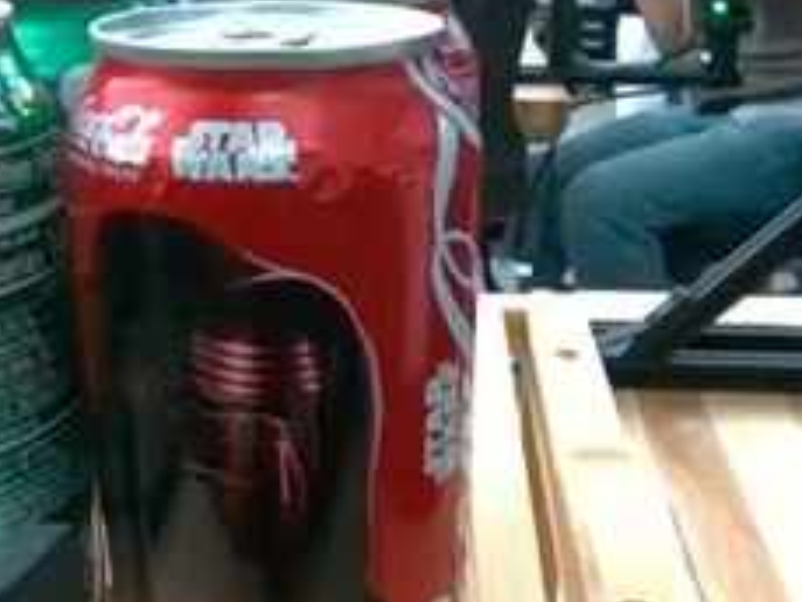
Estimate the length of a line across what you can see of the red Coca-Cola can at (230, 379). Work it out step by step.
Real span ~ 5.8 cm
Endpoints: (84, 384), (466, 372)
Span in the image = sqrt((466 - 84)**2 + (384 - 372)**2) = 382 px
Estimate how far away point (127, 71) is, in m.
0.15
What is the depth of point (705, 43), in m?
1.90
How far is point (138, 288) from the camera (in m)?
0.16
